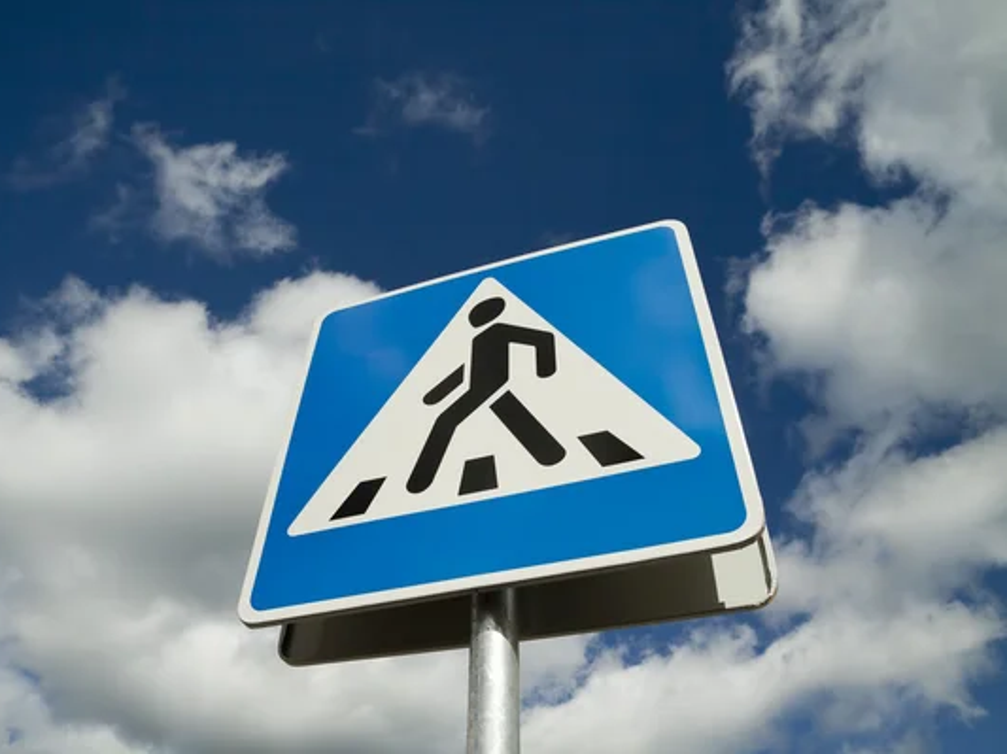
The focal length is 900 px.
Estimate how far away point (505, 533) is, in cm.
120.7
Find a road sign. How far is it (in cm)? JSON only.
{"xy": [507, 433], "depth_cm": 131.3}
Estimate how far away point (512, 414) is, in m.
1.334
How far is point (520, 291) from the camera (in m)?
1.586
